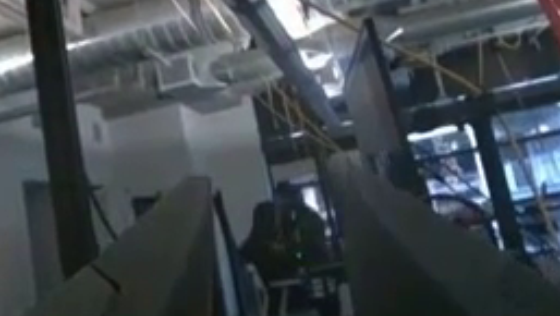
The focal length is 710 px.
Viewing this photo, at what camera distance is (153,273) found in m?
0.072

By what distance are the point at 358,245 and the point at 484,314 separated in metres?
0.031

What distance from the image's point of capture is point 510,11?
5306 mm

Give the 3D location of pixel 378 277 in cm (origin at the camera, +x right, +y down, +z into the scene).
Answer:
(1.2, 1.5, 9.1)

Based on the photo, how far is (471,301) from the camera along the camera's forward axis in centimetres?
7.0

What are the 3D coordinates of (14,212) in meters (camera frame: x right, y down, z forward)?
(-2.247, 0.459, 5.835)

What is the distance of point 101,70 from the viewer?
5419 mm

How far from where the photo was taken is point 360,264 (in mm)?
98

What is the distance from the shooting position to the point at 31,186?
19.677ft

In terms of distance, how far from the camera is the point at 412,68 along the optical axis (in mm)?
5335

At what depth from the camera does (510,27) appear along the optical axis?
5464 millimetres

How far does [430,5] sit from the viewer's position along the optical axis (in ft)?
17.046

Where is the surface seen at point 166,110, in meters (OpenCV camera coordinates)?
(-0.931, -0.393, 5.671)
